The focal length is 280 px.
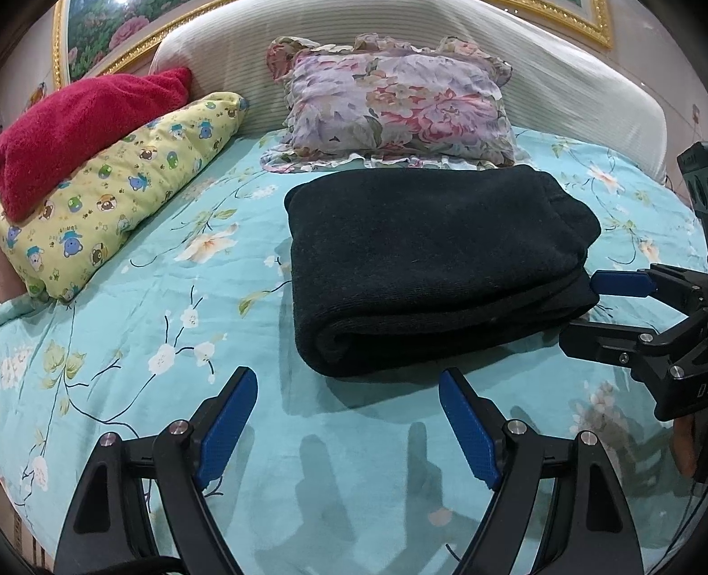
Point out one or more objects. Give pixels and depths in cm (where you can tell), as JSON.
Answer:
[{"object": "black pants", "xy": [435, 258], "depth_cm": 14.1}, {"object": "striped headboard", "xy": [579, 83]}, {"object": "floral pillow", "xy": [399, 105], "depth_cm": 35.9}, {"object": "red blanket", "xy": [79, 128]}, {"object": "teal flowered bedsheet", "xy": [142, 317], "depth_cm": 19.4}, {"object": "yellow cartoon-print pillow", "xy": [124, 191], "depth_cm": 27.3}]

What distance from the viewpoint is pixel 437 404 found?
144 millimetres

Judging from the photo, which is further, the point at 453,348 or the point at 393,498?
the point at 453,348

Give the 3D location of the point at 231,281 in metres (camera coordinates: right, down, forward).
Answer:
(-0.106, -0.005, 0.224)

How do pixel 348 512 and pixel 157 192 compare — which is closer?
pixel 348 512

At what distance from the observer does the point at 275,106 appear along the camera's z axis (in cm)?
46.8

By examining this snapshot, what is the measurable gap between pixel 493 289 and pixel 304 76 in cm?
46.5

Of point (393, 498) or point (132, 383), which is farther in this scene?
point (132, 383)

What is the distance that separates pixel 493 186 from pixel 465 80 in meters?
0.33

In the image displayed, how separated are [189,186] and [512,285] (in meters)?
0.50

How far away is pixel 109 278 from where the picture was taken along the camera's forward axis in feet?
0.77

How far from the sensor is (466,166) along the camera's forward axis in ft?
1.25

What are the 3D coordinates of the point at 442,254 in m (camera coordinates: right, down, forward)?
(0.047, -0.018, 0.142)

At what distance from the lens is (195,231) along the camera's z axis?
0.29m

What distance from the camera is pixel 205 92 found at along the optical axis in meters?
0.43

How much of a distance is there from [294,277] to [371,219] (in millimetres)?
56

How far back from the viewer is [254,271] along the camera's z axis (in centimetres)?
23.3

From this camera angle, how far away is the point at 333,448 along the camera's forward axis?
5.02 inches
